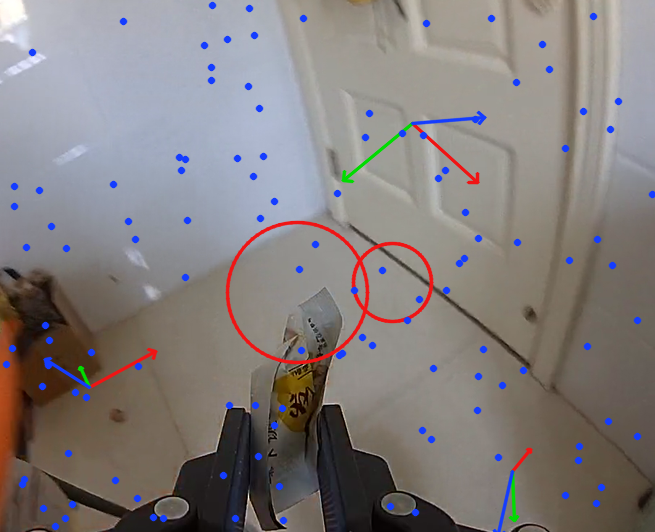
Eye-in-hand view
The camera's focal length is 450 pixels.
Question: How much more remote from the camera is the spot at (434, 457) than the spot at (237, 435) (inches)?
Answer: 32.4 in

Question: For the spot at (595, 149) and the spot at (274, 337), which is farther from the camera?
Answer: The spot at (274, 337)

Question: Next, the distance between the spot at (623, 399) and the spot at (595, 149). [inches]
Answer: 20.7 in

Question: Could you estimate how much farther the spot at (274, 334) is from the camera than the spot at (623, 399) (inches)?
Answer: 20.5 in

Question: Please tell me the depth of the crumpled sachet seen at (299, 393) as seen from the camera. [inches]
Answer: 4.5 in

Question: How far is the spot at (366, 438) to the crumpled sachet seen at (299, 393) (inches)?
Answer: 37.6 in

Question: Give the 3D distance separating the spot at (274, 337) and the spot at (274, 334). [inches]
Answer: 0.5 in

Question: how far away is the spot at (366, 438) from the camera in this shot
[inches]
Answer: 38.9 in

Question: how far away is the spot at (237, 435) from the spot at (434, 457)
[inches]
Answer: 37.3 in

